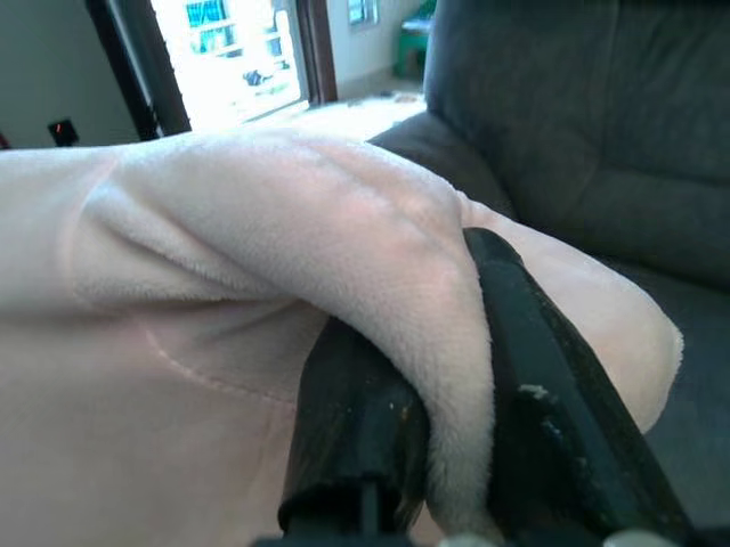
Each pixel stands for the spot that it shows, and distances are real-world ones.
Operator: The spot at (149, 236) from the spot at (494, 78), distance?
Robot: About 64.9 centimeters
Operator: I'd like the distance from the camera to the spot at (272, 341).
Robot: About 8.6 centimeters
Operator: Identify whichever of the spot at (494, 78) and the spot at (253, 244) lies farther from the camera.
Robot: The spot at (494, 78)
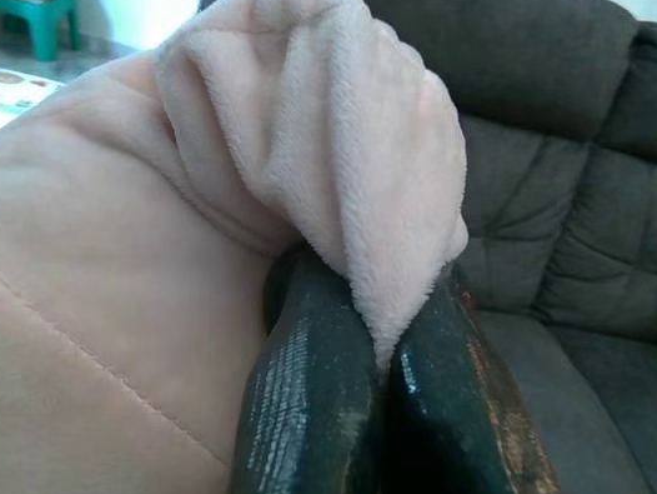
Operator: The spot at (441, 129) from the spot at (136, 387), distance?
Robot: About 6.8 centimeters
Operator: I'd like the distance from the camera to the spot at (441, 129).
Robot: About 8.8 centimeters
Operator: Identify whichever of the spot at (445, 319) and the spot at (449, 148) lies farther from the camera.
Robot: The spot at (449, 148)
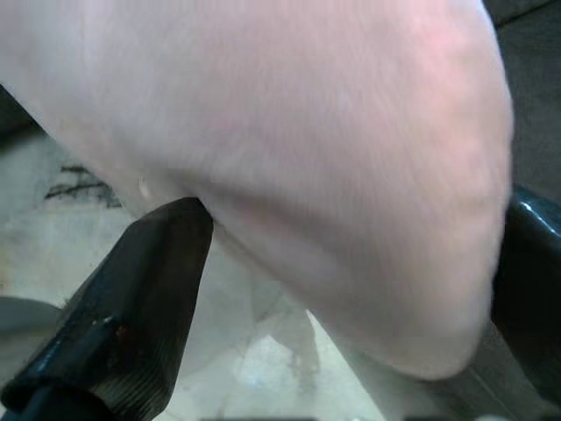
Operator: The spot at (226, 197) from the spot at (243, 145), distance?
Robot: About 1.2 centimeters
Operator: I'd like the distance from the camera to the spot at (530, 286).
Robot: About 6.4 centimeters
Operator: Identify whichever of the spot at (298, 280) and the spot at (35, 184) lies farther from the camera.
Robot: The spot at (35, 184)
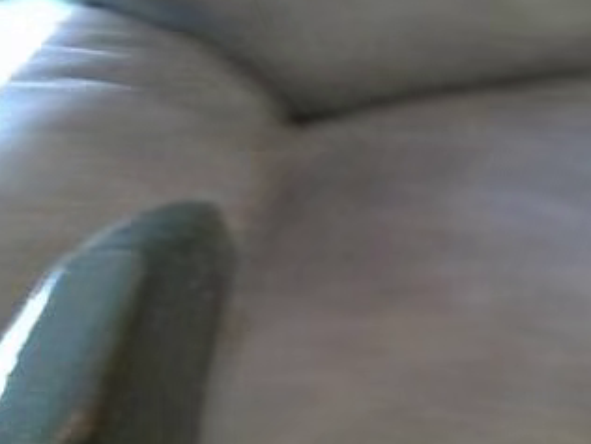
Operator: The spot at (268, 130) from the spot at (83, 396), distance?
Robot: About 70.5 centimeters
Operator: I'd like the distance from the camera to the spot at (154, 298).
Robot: About 7.2 centimeters
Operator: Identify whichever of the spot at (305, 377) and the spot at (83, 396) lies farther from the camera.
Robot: The spot at (305, 377)
